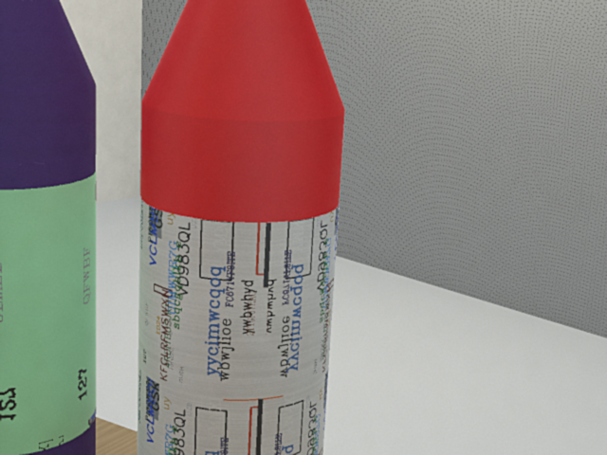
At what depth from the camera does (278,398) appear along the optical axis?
372 millimetres

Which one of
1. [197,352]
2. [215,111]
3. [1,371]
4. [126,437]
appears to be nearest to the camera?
[215,111]

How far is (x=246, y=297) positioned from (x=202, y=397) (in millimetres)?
42

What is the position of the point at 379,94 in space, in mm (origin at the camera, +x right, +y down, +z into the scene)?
(244, -426, 3209)

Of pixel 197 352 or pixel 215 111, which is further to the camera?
pixel 197 352

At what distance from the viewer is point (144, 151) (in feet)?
1.202

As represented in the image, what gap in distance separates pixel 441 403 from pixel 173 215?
204.1 cm

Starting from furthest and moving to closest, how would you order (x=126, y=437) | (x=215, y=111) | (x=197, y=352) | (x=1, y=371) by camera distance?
(x=126, y=437) → (x=1, y=371) → (x=197, y=352) → (x=215, y=111)

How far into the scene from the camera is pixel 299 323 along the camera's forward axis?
0.369m

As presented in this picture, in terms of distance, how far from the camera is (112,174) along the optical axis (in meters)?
4.009

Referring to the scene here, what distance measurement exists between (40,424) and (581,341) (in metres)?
2.522

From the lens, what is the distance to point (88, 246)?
41.2 centimetres

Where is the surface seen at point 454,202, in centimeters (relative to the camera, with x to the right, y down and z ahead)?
(46.3, -7.7, 307.7)

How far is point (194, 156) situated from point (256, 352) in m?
0.074

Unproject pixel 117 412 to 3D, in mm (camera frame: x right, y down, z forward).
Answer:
(-405, 403, 2184)

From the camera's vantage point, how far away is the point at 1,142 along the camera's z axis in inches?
14.66

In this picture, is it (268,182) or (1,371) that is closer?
(268,182)

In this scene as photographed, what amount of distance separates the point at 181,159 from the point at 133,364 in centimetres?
215.8

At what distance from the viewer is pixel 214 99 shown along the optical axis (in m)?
0.342

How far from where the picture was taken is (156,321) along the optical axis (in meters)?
0.372

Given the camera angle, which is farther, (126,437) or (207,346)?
(126,437)

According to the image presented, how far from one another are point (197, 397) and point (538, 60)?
2.595m

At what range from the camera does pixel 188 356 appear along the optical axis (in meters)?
0.366
